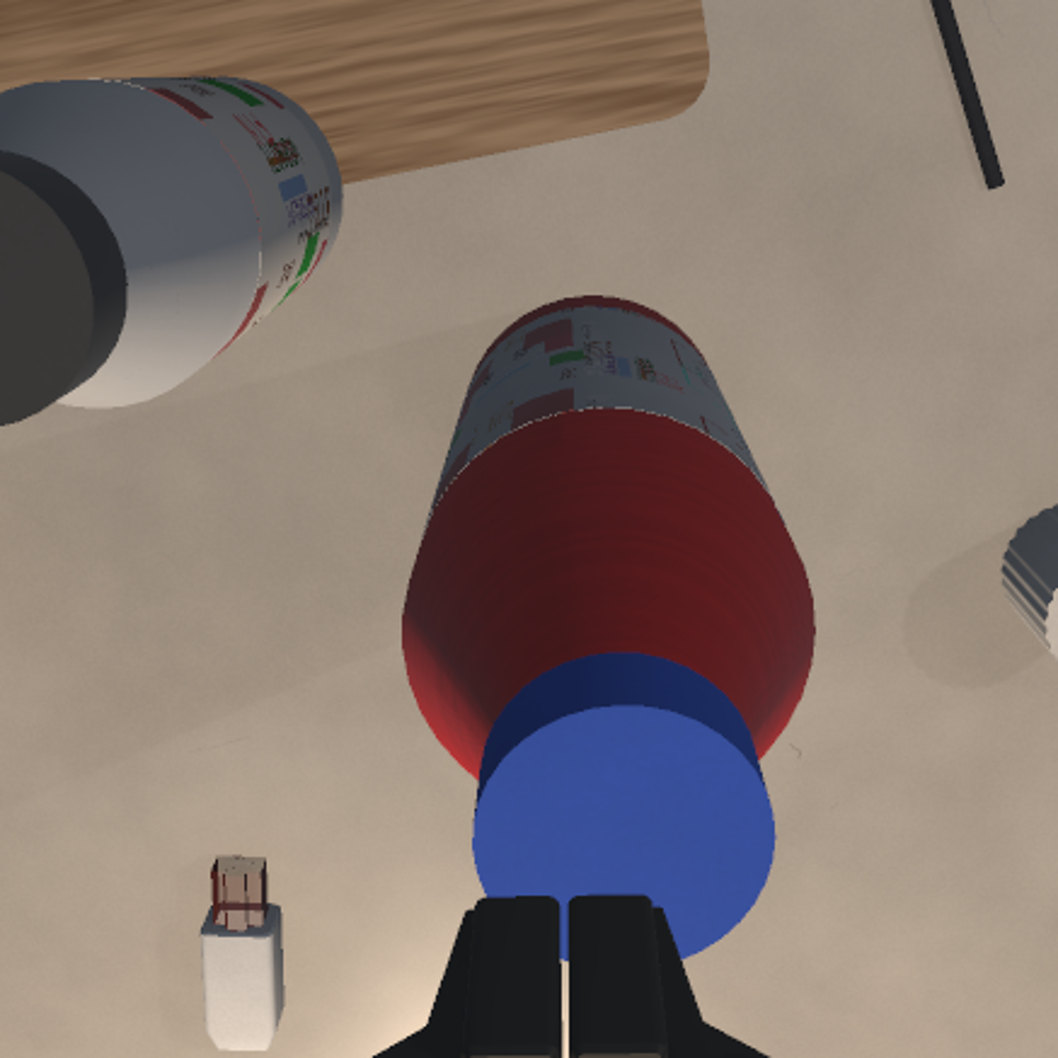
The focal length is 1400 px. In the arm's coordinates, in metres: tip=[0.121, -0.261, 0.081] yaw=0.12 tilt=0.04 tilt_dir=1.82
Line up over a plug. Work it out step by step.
Plug: at (243, 957)
Going straight down, the gripper lands at: (565, 832)
Offset right in the picture: about -0.077 m
Offset up in the picture: about -0.125 m
Picture right, in the arm's axes = (cos(yaw), sin(yaw)) = (cos(0.12), sin(0.12)) = (0.993, 0.120)
Picture up, in the arm's axes = (-sin(yaw), cos(yaw)) = (-0.120, 0.993)
Move = offset right * picture right + offset up * picture up = -0.077 * (0.993, 0.120) + (-0.125) * (-0.120, 0.993) = (-0.061, -0.133) m
Goal = tip + move = (0.121, -0.261) + (-0.061, -0.133) = (0.060, -0.394) m
Distance to move = sqrt((-0.061)^2 + (-0.133)^2) = 0.146 m
Lined up before the move (within 0.02 m)? 0.146 >= 0.02, so no
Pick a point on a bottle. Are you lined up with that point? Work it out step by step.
Bottle: at (608, 589)
Going straight down, the gripper lands at: (565, 832)
Offset right in the picture: about 0.006 m
Offset up in the picture: about 0.015 m
Picture right, in the arm's axes = (cos(yaw), sin(yaw)) = (cos(0.12), sin(0.12)) = (0.993, 0.120)
Picture up, in the arm's axes = (-sin(yaw), cos(yaw)) = (-0.120, 0.993)
Move = offset right * picture right + offset up * picture up = 0.006 * (0.993, 0.120) + 0.015 * (-0.120, 0.993) = (0.004, 0.016) m
Goal = tip + move = (0.121, -0.261) + (0.004, 0.016) = (0.125, -0.245) m
Distance to move = sqrt(0.004^2 + 0.016^2) = 0.016 m
Lined up (within 0.02 m)? 0.016 < 0.02, so yes
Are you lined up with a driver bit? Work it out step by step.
Driver bit: at (967, 93)
Going straight down, the gripper lands at: (565, 832)
Offset right in the picture: about 0.080 m
Offset up in the picture: about 0.065 m
Picture right, in the arm's axes = (cos(yaw), sin(yaw)) = (cos(0.12), sin(0.12)) = (0.993, 0.120)
Picture up, in the arm's axes = (-sin(yaw), cos(yaw)) = (-0.120, 0.993)
Move = offset right * picture right + offset up * picture up = 0.080 * (0.993, 0.120) + 0.065 * (-0.120, 0.993) = (0.072, 0.074) m
Goal = tip + move = (0.121, -0.261) + (0.072, 0.074) = (0.193, -0.187) m
Distance to move = sqrt(0.072^2 + 0.074^2) = 0.103 m
Lined up (within 0.02 m)? 0.103 >= 0.02, so no
